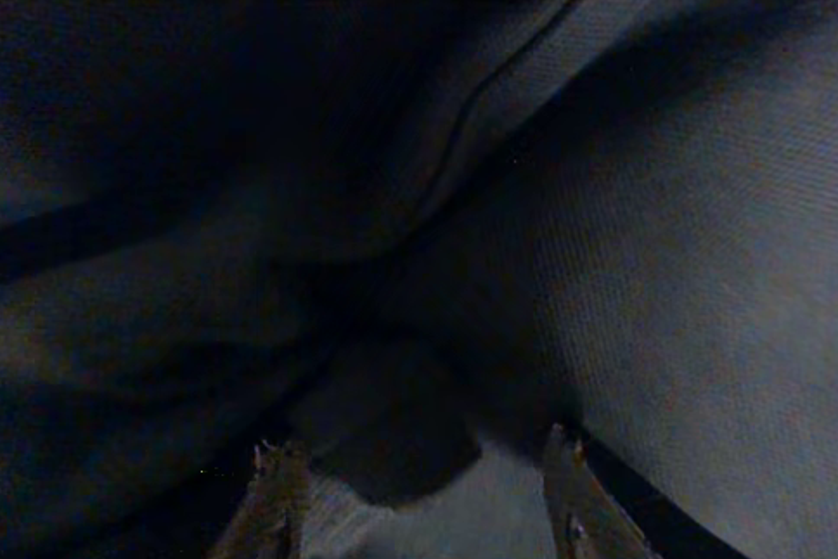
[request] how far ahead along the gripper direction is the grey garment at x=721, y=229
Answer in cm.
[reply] 0.8 centimeters
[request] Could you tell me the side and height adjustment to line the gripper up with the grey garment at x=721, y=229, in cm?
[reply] Right 4.6 centimeters, up 3.8 centimeters
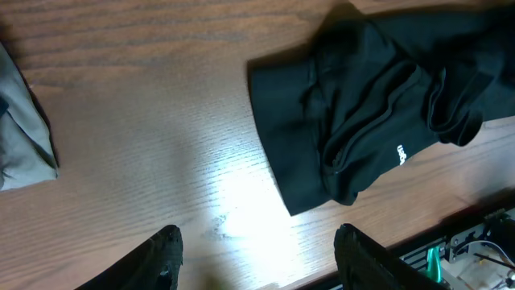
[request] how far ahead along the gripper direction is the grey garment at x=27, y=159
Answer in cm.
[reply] 13.0 centimeters
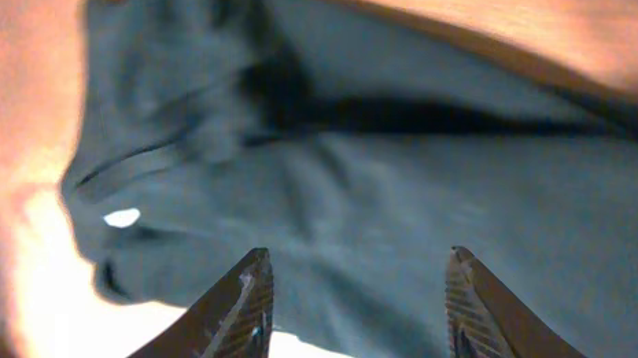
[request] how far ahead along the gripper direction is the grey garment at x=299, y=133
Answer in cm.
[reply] 13.2 centimeters
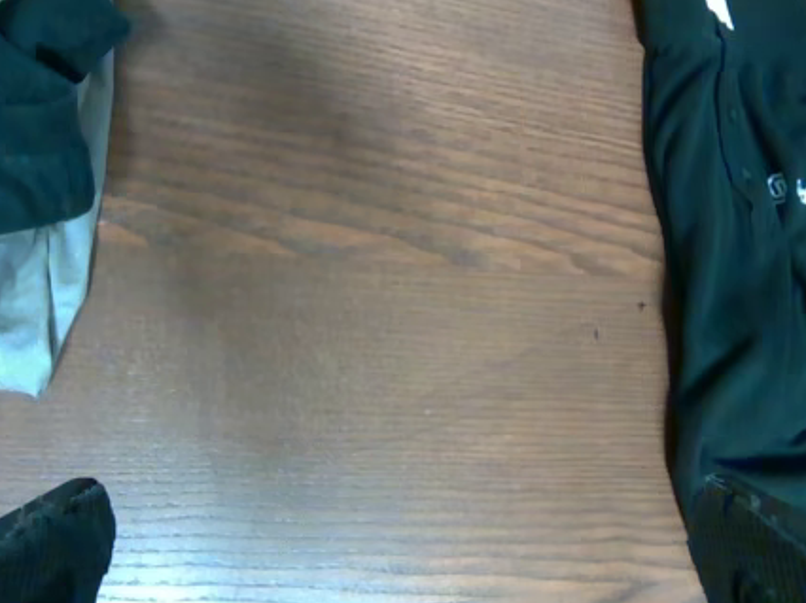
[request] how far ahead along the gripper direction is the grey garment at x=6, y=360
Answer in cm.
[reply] 15.0 centimeters
